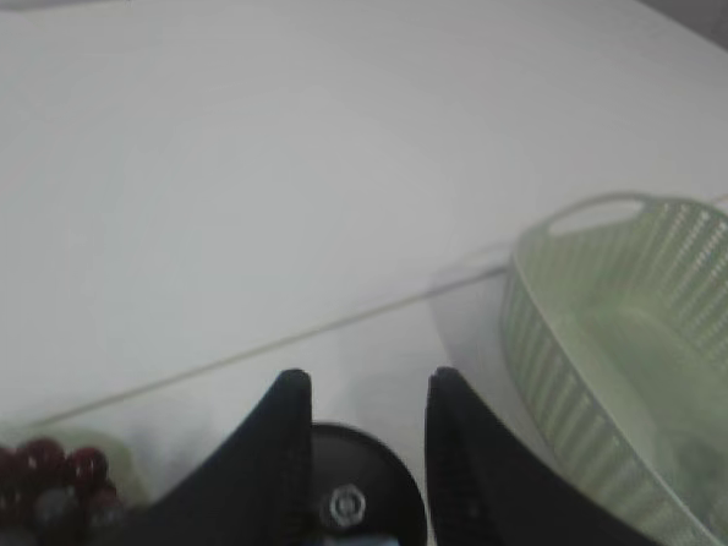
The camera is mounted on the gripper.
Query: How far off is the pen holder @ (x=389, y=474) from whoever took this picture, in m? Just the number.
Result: 0.240
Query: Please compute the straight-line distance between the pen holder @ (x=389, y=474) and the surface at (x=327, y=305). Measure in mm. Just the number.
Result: 192
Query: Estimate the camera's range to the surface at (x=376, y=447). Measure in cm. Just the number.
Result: 24.4
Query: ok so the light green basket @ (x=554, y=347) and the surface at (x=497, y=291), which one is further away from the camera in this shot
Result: surface at (x=497, y=291)
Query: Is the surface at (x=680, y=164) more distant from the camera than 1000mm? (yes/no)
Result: no
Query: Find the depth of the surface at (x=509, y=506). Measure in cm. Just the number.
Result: 7.4
